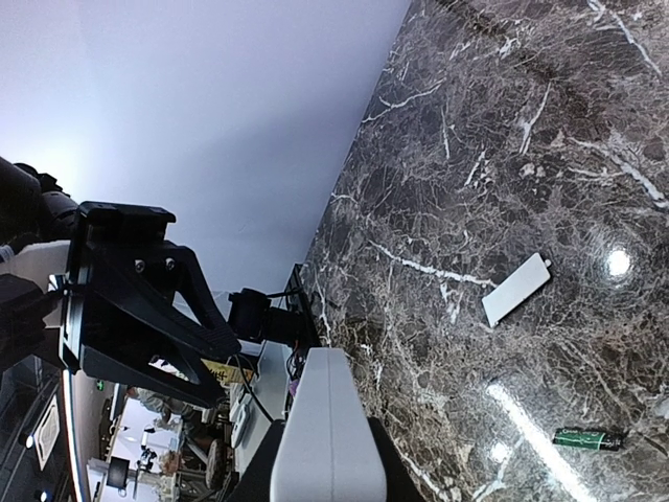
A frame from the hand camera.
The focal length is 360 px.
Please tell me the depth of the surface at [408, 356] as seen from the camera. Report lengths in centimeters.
33.4 centimeters.
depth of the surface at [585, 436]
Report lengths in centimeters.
13.9 centimeters.
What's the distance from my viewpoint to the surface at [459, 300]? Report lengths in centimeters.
29.1 centimeters.
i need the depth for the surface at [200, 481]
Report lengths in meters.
2.602 meters.
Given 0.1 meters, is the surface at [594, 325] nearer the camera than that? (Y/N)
N.
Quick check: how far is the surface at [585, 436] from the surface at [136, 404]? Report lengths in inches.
168.4 inches.
